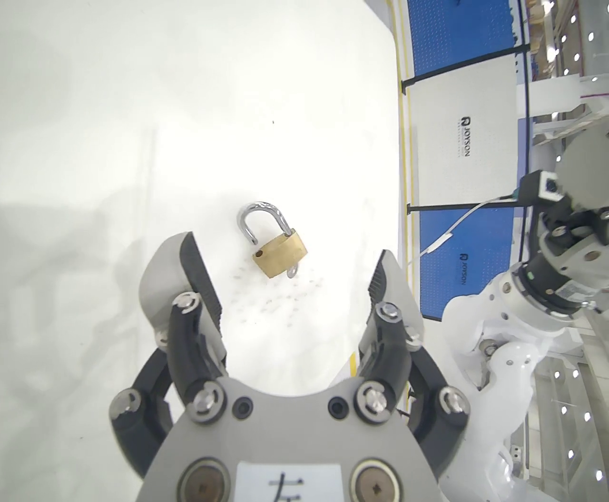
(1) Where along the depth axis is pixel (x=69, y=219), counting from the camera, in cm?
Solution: 11.5cm
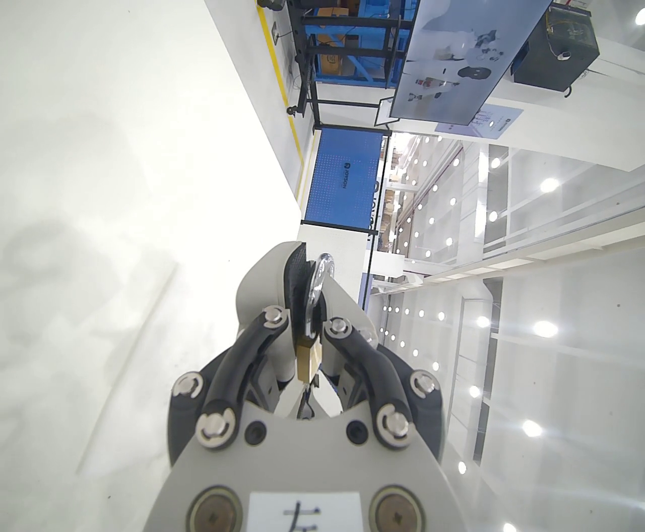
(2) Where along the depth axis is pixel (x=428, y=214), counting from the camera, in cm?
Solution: 631.1cm
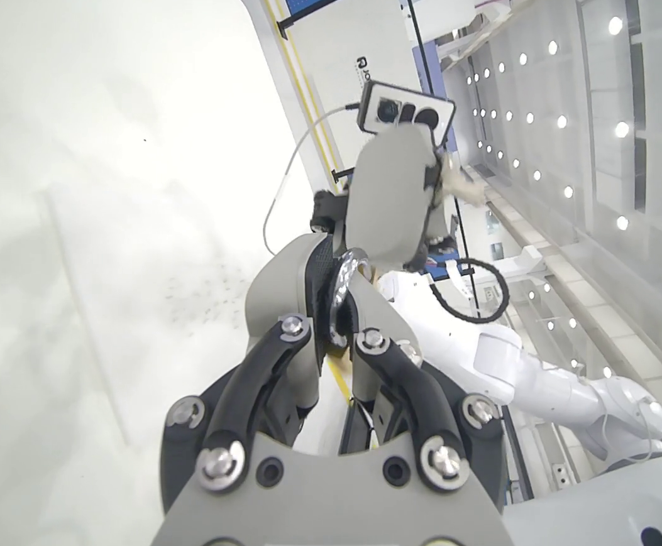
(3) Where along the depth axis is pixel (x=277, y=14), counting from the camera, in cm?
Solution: 256.3cm
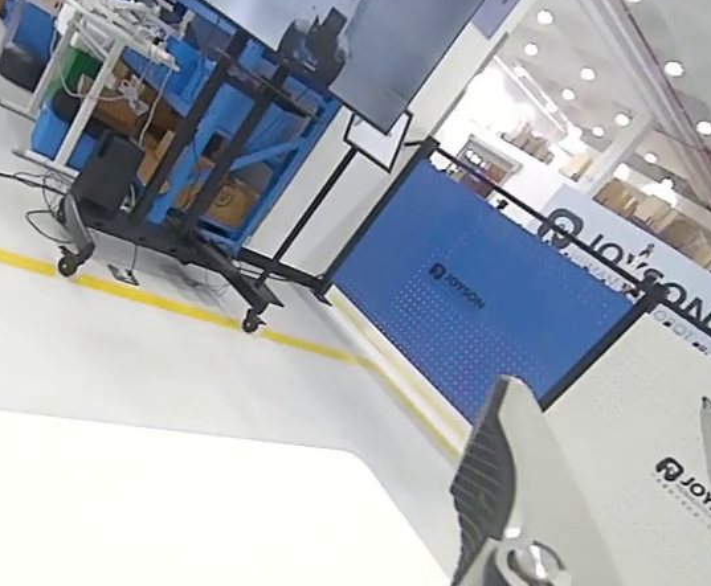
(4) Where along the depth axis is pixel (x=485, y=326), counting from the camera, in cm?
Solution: 358.6cm
